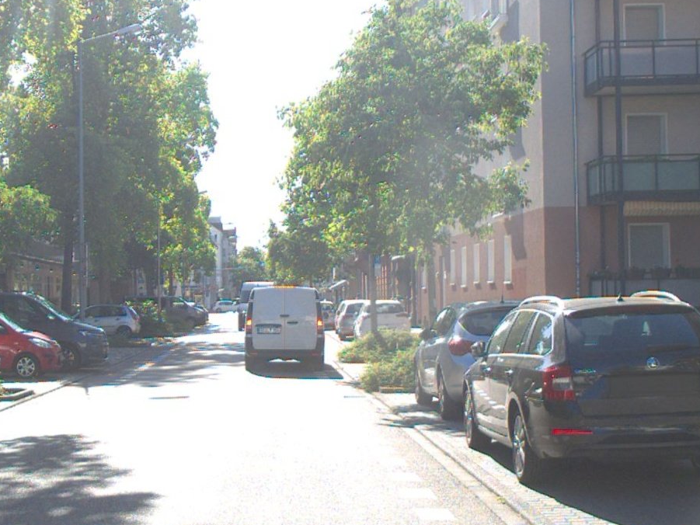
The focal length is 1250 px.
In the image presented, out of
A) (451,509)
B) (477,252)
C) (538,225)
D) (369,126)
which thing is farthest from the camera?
(477,252)

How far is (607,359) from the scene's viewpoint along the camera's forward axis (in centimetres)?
973

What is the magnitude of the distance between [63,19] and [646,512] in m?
17.0

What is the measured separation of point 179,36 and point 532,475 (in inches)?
1850

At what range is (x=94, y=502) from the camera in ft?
31.5

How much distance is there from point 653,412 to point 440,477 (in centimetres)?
220

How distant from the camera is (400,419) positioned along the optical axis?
16534mm

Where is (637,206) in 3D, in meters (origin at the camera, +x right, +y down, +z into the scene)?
(7.43, -1.38, 33.27)

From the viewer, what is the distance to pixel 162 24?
56796 millimetres

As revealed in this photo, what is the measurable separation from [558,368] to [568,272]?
24479 millimetres

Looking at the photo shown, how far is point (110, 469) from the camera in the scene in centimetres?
1165

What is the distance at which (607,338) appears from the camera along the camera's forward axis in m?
9.81

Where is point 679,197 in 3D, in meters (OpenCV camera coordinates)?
(8.73, -1.64, 34.19)

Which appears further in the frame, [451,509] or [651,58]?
[651,58]

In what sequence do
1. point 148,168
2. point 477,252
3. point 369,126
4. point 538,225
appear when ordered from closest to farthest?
point 369,126
point 538,225
point 477,252
point 148,168

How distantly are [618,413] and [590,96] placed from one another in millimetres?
25466

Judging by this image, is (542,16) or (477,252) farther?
(477,252)

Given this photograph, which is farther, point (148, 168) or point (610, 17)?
point (148, 168)

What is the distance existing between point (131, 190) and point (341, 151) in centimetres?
3148

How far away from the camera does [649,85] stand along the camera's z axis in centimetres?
3433

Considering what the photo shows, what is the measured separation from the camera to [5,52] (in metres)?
21.8

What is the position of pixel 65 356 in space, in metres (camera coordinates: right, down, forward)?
(-6.47, 2.04, 28.17)

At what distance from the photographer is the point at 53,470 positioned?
11.7m
